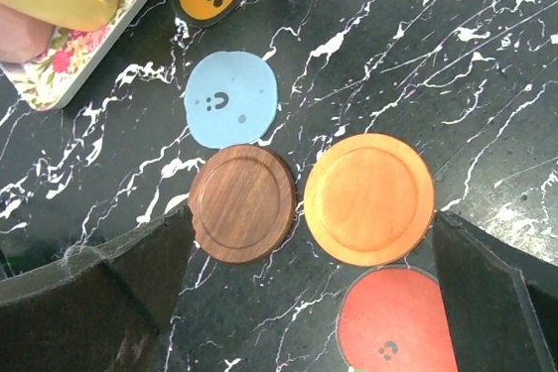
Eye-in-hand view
Input: Sharing only one half of the picture, right or left, which half would mostly show the orange-brown coaster at 369,197?
Output: Right
Input: If someone accidentally deleted half the image and the orange-brown coaster at 369,197 vanished, which half went, right or left?
Output: Right
